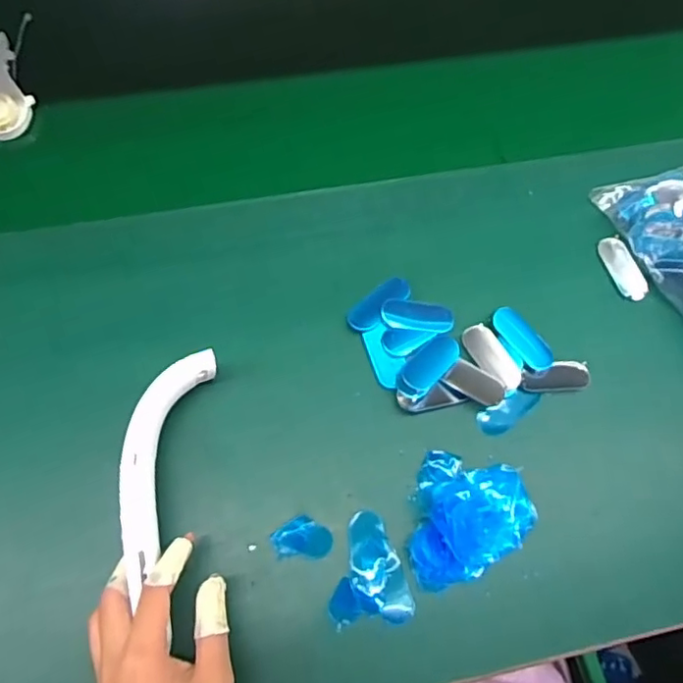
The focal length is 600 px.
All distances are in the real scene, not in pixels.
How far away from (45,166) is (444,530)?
0.472 meters

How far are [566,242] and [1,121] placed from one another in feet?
1.632

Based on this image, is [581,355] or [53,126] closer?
[581,355]

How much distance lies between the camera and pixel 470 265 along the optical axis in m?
0.506

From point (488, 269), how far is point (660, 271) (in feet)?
0.452

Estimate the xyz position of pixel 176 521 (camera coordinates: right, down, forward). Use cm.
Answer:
(-11.1, 12.1, 40.4)

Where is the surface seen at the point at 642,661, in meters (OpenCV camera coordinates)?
(0.495, 0.527, 0.967)

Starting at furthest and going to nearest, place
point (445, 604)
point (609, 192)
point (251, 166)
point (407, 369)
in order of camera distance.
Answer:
point (251, 166)
point (609, 192)
point (407, 369)
point (445, 604)

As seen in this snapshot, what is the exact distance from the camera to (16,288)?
464 mm

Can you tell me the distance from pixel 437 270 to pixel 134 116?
34.7 centimetres

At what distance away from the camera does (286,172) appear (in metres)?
0.721

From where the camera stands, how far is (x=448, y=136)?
74.2 cm

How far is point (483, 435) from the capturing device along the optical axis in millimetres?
447

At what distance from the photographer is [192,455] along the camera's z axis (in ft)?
1.392

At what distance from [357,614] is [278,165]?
0.511 metres

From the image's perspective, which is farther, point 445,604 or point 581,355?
point 581,355

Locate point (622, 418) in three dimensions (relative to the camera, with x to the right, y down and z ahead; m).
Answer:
(0.218, 0.060, 0.460)

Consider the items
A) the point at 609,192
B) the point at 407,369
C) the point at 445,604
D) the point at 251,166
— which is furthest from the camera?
the point at 251,166

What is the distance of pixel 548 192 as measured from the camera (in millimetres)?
527

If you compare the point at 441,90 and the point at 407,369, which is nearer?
the point at 407,369

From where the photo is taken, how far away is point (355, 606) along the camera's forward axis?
39.6 centimetres

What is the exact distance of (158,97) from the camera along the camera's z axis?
61.9 cm

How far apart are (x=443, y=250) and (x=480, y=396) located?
0.135 m
